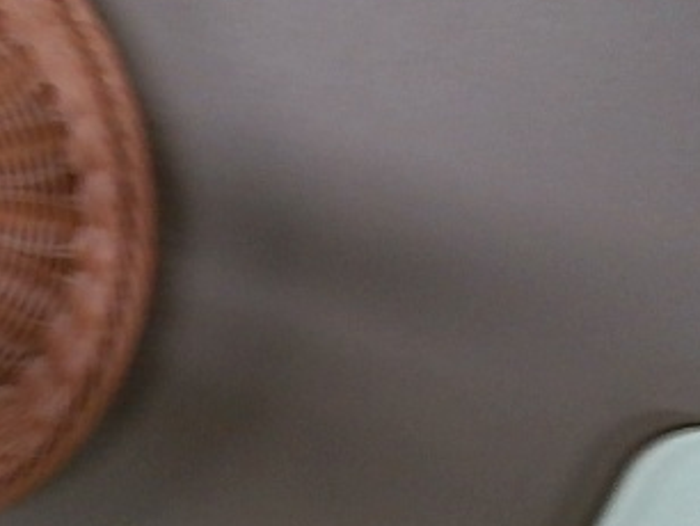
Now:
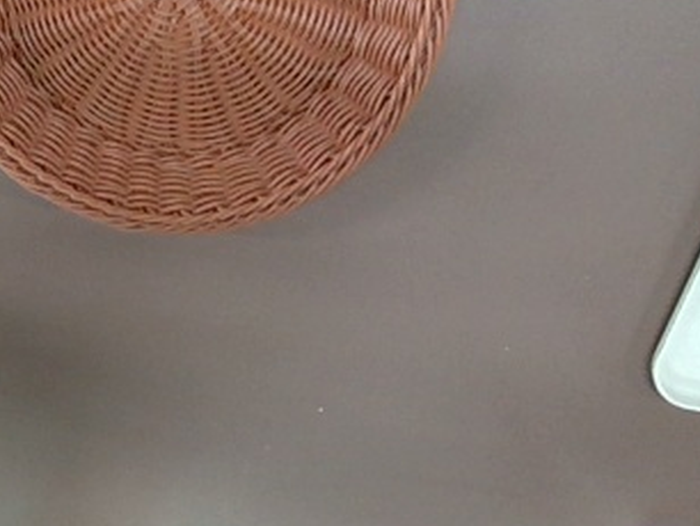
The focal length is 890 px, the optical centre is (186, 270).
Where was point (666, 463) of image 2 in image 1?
out of view
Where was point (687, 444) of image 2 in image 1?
out of view
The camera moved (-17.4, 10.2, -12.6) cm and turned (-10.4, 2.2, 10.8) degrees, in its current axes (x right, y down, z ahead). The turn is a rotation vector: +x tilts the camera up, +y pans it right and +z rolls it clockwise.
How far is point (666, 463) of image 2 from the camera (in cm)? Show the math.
Match in image 1: out of view, so can't triangulate
Depth ≈ 62.8 cm
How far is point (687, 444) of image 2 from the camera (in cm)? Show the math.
Match in image 1: out of view, so can't triangulate
Depth ≈ 62.1 cm
